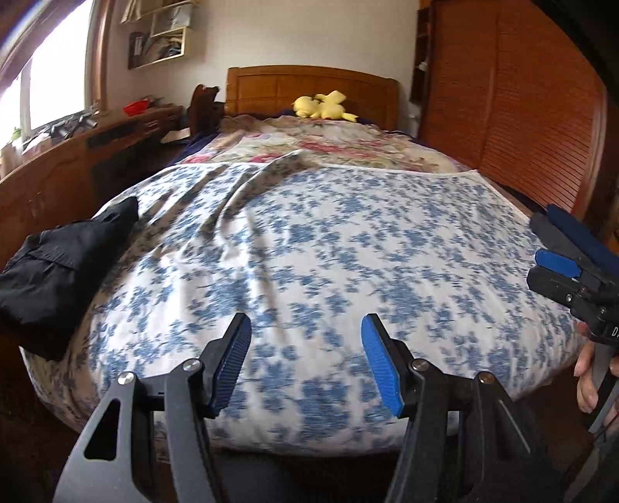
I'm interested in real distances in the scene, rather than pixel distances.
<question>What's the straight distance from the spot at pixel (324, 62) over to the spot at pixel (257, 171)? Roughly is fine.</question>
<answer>About 1676 mm</answer>
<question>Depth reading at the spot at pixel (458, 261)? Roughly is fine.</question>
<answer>About 382 mm</answer>
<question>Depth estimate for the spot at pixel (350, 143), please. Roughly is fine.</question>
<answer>About 1210 mm</answer>
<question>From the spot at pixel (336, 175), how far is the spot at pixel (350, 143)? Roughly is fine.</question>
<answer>About 648 mm</answer>
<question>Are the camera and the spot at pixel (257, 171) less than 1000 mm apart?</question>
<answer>Yes</answer>
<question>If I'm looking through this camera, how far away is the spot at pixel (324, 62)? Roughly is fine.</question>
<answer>About 1509 mm</answer>
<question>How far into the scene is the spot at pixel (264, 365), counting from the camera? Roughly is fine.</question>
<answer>About 197 mm</answer>
